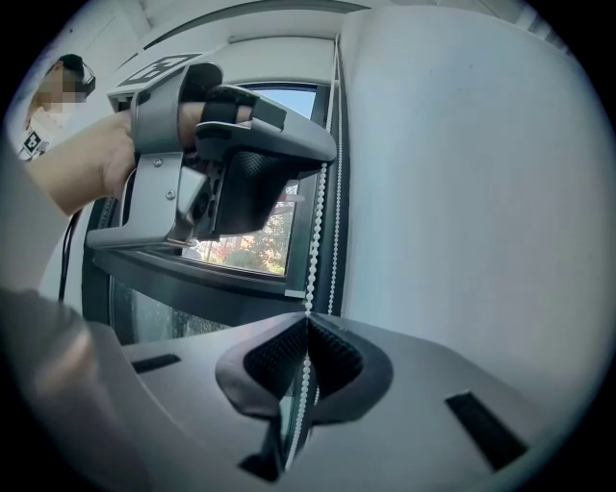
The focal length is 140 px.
How far are the point at <206, 287> and the point at <305, 135> from each other in mm? 273 mm.
The point at <215, 170> or the point at <298, 301>, which one's closer? The point at <215, 170>.
please estimate depth for the point at <192, 302>
Use mm. 215 mm.
In this picture, how far from the camera is the point at <258, 172> in mm? 118 mm.
Order the point at <305, 135> and the point at <274, 298> by distance to the camera: which is closest? The point at <305, 135>.
How far off is the point at <192, 302> from the point at <215, 170> in mm? 240 mm.
